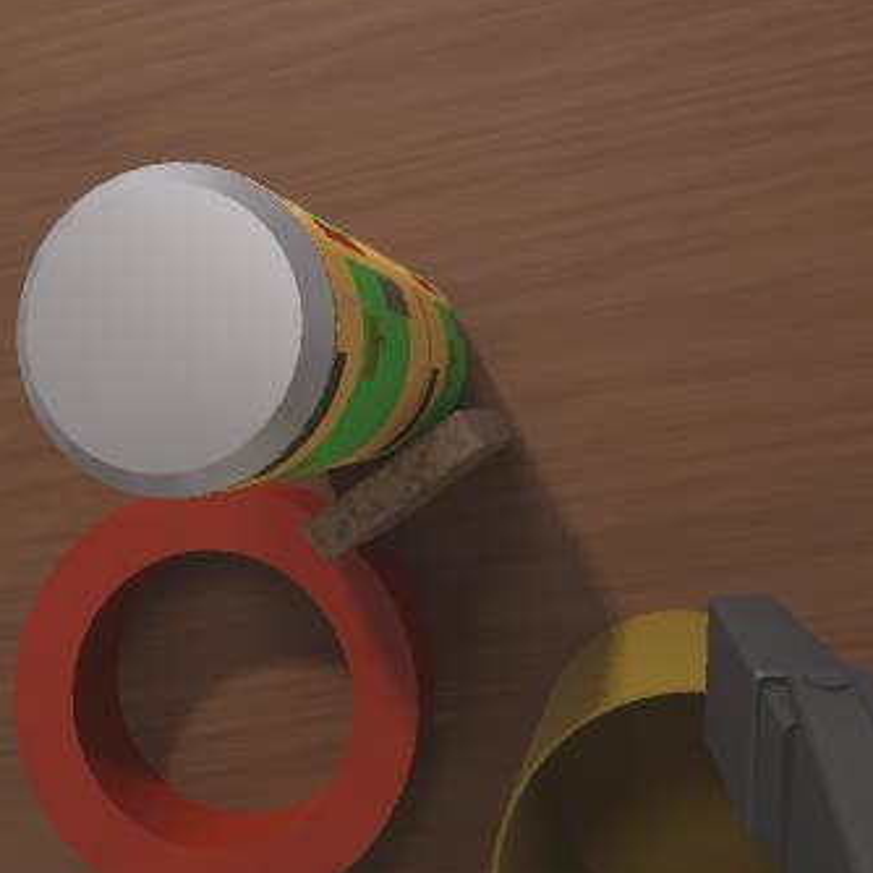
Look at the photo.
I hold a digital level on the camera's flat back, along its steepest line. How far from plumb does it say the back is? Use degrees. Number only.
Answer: 79
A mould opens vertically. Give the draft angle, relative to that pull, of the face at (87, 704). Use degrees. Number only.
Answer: 0
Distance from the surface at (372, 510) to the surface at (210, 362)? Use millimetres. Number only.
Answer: 77
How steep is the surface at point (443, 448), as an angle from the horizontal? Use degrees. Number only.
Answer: 0
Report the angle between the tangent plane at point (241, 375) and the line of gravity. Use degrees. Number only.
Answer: 90
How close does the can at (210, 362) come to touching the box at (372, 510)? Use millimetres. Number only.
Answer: 4
